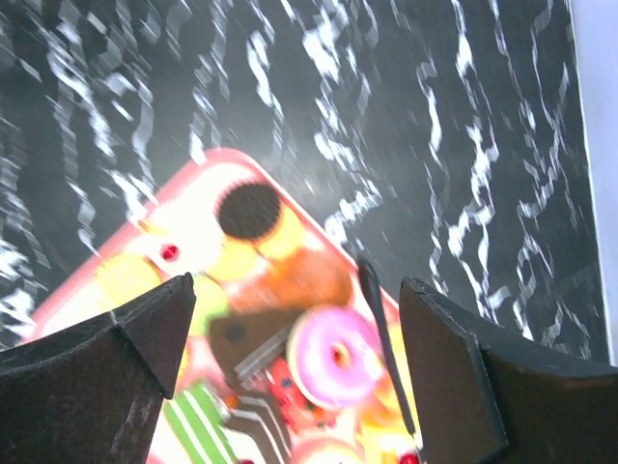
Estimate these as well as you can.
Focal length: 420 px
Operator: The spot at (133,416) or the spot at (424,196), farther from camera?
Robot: The spot at (424,196).
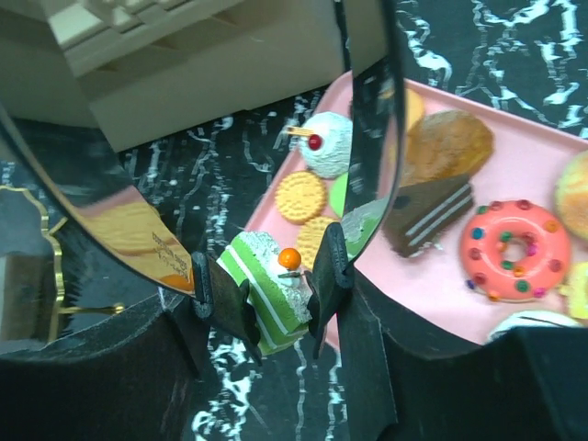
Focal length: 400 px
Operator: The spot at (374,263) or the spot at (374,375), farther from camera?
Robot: The spot at (374,263).
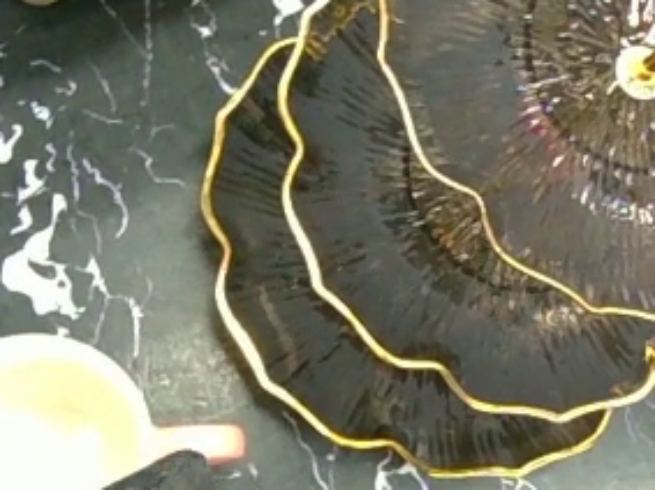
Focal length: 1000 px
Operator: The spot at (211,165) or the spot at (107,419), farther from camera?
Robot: The spot at (211,165).
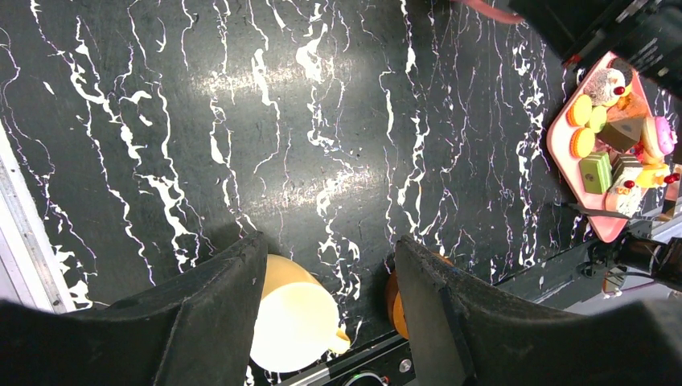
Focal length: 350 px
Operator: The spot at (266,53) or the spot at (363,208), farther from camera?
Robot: The spot at (363,208).
